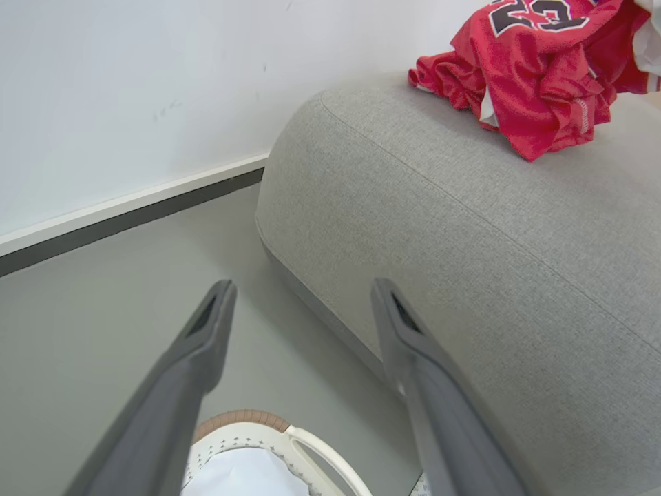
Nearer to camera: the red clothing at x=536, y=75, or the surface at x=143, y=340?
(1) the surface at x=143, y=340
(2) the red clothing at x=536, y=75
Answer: (2) the red clothing at x=536, y=75
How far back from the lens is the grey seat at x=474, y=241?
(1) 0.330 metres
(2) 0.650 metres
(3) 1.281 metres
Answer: (1) 0.330 metres
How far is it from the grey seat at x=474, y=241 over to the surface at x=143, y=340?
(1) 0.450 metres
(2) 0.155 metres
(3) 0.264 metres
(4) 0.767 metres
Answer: (1) 0.450 metres
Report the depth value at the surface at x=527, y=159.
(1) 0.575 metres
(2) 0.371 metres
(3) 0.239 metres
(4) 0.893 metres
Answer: (2) 0.371 metres
